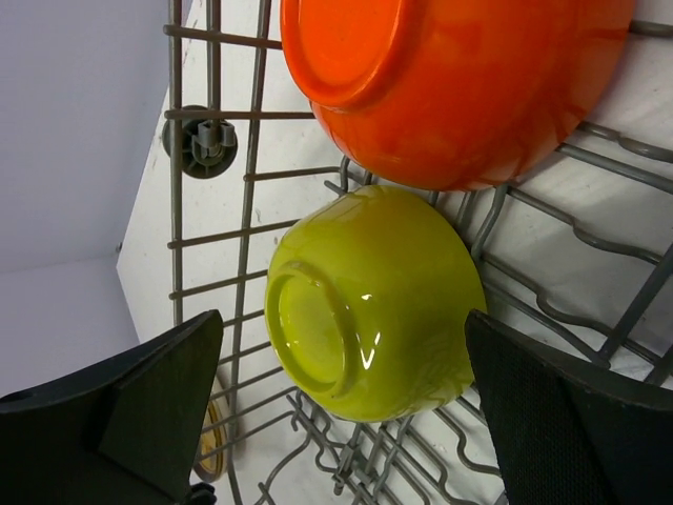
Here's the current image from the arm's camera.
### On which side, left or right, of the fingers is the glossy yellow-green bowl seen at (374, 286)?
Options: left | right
right

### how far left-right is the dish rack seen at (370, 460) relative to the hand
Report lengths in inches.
0.7 inches to the right.

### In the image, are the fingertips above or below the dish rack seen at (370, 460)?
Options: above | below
above

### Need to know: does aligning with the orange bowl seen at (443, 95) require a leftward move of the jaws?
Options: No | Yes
No

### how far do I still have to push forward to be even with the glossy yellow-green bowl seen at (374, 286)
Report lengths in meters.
0.007 meters.

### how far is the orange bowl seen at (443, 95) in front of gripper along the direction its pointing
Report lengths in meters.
0.022 meters.

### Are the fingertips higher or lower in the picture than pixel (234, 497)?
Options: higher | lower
higher

